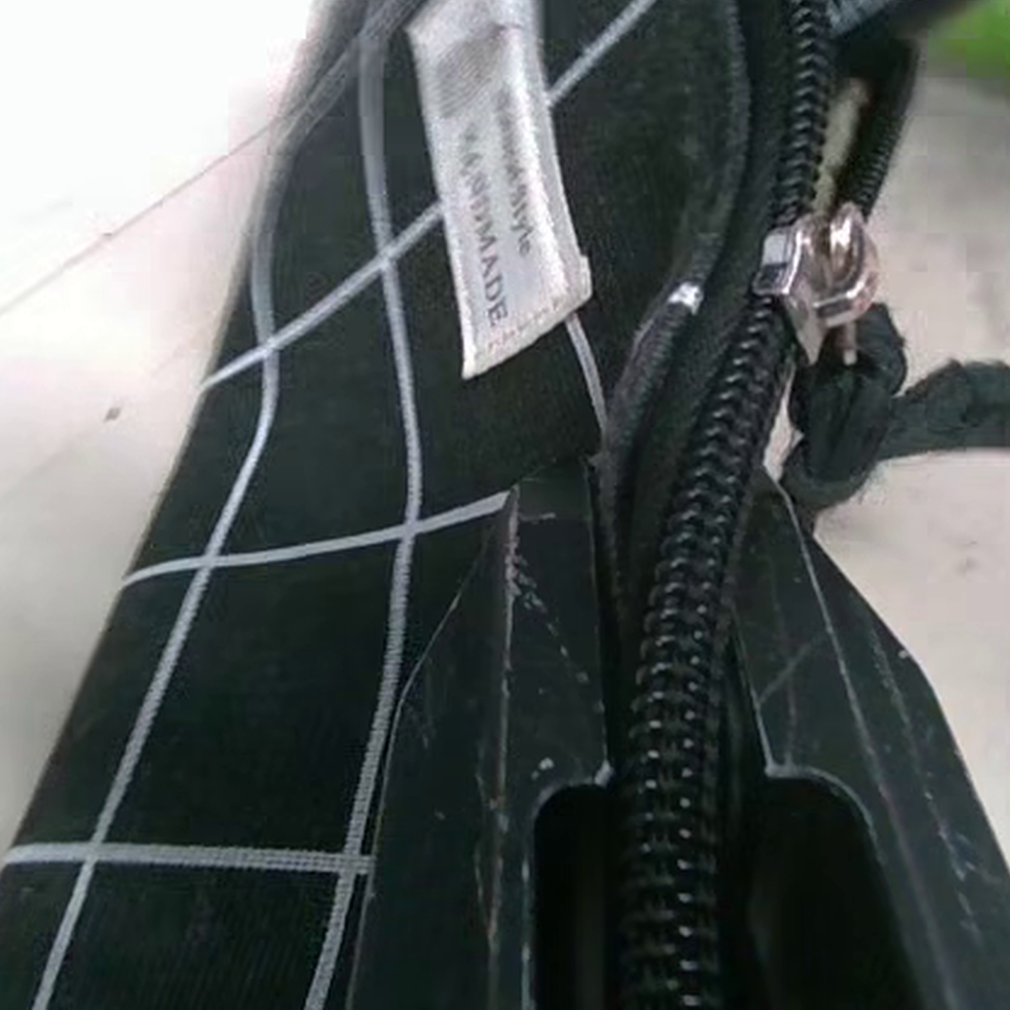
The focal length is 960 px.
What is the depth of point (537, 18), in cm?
12.5
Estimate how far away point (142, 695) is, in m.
0.128
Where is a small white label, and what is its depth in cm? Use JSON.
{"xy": [520, 268], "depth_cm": 11.8}
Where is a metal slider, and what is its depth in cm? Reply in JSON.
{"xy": [816, 270], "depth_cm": 7.5}
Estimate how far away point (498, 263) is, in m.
0.122
